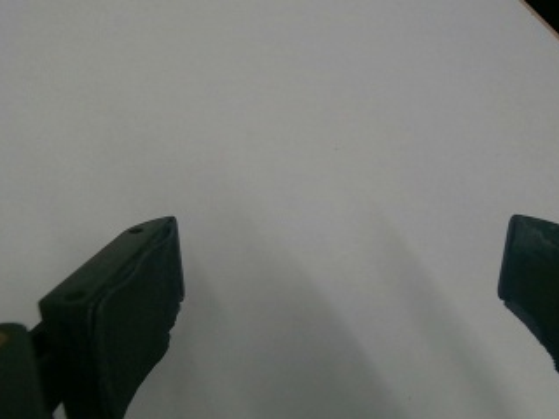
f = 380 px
I need to know which is nearer the camera, pixel (442, 54) or pixel (105, 203). -> pixel (105, 203)
Determine whether pixel (93, 269) or pixel (49, 67) is closer to the camera. -> pixel (93, 269)
How far away does pixel (247, 70) sit from the point where this was shot? -> 16.9 cm
Estimate the camera's range to pixel (376, 287). -> 13.4 cm
